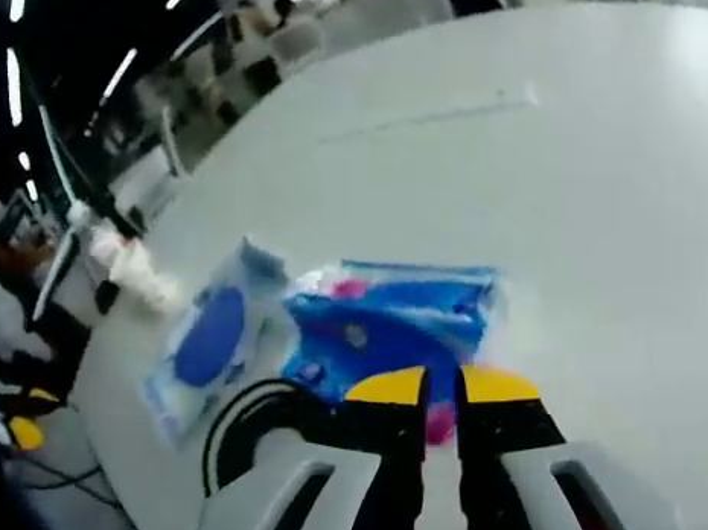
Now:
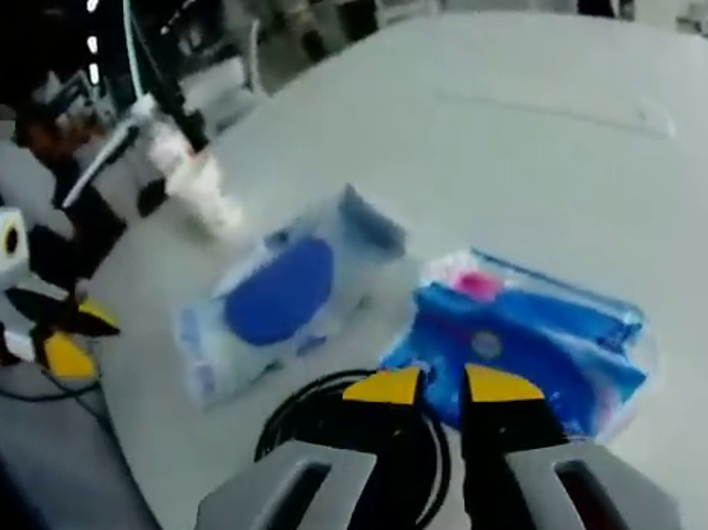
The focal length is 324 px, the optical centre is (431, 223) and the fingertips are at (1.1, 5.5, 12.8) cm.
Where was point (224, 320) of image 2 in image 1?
[175, 375]
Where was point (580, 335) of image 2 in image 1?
[433, 307]
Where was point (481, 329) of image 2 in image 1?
[346, 324]
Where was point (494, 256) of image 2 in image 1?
[362, 262]
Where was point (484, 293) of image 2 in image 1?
[355, 294]
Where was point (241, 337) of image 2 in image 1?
[189, 383]
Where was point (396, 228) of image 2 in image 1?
[278, 260]
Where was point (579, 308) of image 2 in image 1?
[435, 284]
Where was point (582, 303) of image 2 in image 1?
[438, 279]
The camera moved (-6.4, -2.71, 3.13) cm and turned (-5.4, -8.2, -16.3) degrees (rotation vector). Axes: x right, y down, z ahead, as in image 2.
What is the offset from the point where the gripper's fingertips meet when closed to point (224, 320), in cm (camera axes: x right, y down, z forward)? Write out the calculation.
Match in image 1: (175, 375)
Lens distortion: too large to triangulate
Estimated depth ~ 21.7 cm
Right of the camera ~ -16.9 cm
Down from the camera ~ 7.9 cm
Offset = (right, down, depth) - fingertips = (-16.9, 7.9, 21.7) - (1.1, 5.5, 12.8) = (-18.0, 2.4, 8.9) cm
Would the fingertips close on that exact spot? no
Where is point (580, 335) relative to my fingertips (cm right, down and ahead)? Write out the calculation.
Match in image 1: (433, 307)
Lens distortion: too large to triangulate
Estimated depth ~ 15.7 cm
Right of the camera ~ 8.2 cm
Down from the camera ~ 6.2 cm
Offset = (right, down, depth) - fingertips = (8.2, 6.2, 15.7) - (1.1, 5.5, 12.8) = (7.1, 0.7, 2.9) cm
Would the fingertips close on that exact spot? no
